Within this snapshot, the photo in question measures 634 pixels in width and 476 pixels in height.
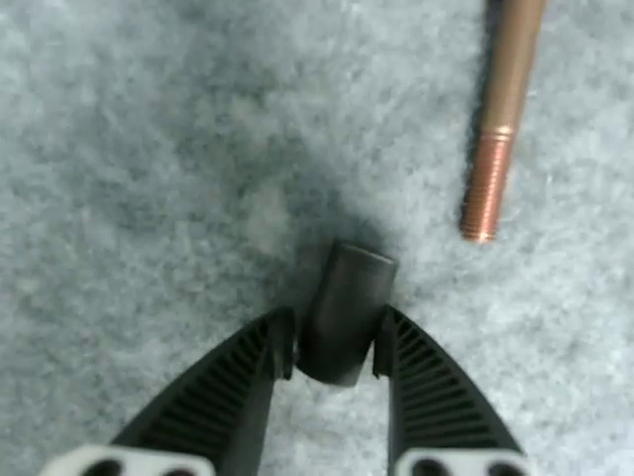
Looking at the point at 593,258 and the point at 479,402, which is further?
the point at 593,258

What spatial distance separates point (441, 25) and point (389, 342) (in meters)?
0.081

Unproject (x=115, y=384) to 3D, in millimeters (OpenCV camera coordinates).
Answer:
(-57, 39, 121)

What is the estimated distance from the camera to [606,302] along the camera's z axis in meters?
0.121

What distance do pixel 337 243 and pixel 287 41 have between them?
53mm

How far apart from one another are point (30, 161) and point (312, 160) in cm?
7.3

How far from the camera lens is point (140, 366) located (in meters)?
0.121

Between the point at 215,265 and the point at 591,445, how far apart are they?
0.377 ft

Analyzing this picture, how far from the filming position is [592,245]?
0.391 feet

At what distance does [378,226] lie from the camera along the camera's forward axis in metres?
0.118

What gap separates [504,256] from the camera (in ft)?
0.392

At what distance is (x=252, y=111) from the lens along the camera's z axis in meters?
0.116

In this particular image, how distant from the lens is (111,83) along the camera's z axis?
11.5 cm

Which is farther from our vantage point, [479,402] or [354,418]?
[354,418]

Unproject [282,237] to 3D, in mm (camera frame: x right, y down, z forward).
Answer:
(-12, 0, 118)

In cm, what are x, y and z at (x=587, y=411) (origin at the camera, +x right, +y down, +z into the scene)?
(7.1, 4.7, 12.3)

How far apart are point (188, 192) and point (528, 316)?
96 millimetres

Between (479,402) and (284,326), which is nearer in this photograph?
(479,402)

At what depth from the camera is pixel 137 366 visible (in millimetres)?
121

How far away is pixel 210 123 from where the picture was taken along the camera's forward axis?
0.380 feet
